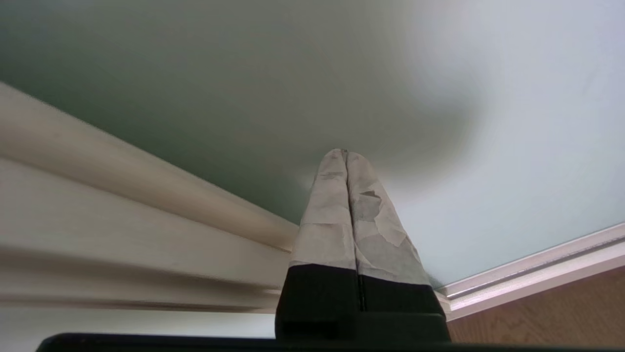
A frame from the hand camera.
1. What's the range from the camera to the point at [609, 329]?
20.3 in
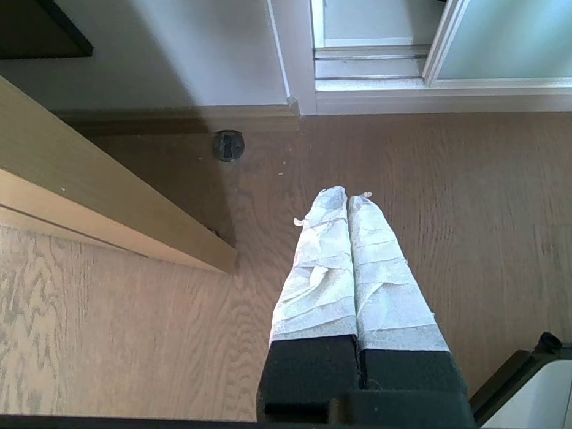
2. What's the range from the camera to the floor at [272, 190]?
29.3 in
